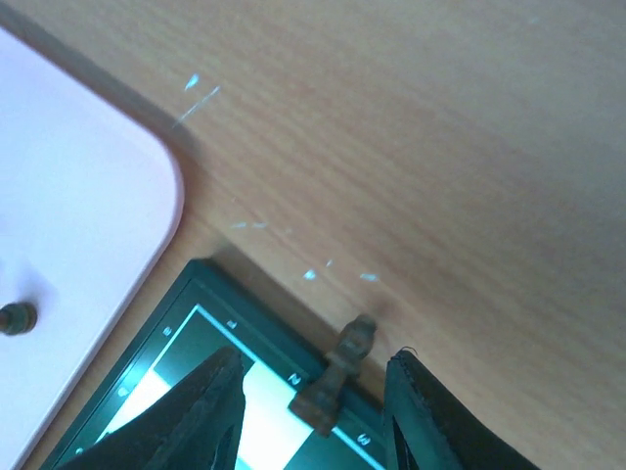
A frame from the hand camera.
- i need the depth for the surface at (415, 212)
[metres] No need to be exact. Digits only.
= 0.15
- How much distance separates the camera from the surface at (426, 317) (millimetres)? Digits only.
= 148
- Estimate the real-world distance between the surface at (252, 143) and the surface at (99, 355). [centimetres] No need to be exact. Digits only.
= 12
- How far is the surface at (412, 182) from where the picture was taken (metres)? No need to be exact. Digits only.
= 0.15
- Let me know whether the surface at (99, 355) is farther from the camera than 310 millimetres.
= no
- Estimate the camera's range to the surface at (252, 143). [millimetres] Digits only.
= 170
